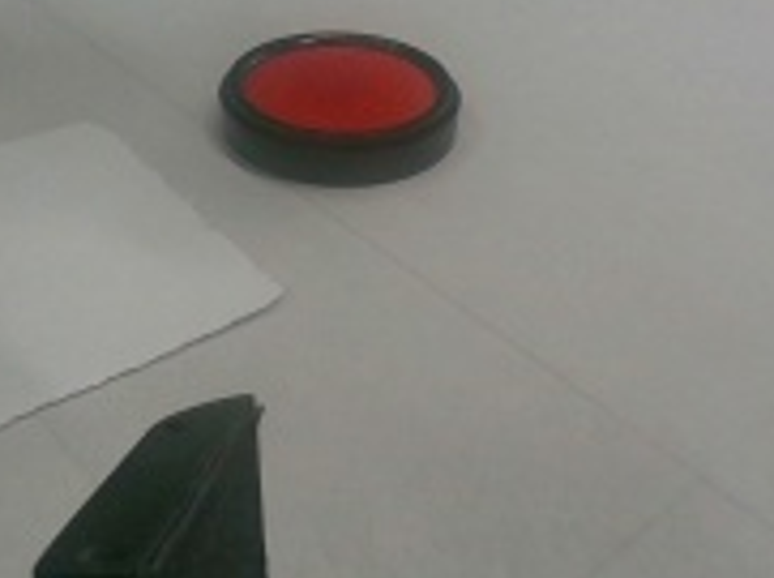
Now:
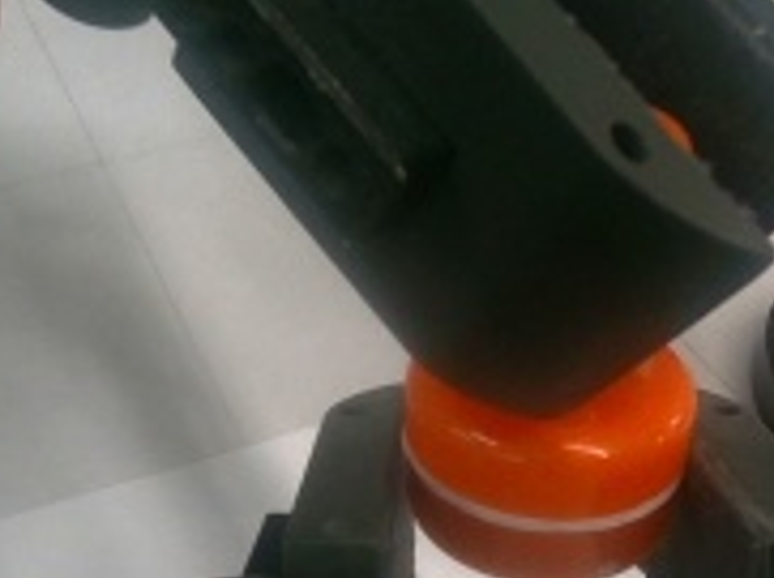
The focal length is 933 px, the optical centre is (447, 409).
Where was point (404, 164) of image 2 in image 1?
moved
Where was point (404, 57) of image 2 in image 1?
moved
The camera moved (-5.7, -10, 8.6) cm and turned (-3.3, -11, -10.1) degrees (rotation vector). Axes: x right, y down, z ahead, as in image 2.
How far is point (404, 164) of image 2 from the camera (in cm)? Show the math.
Same point in image 1: it moved, so can't triangulate
Depth by eye ≈ 5.6 cm
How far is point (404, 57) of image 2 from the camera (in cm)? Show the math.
Same point in image 1: it moved, so can't triangulate
Depth by eye ≈ 5.6 cm
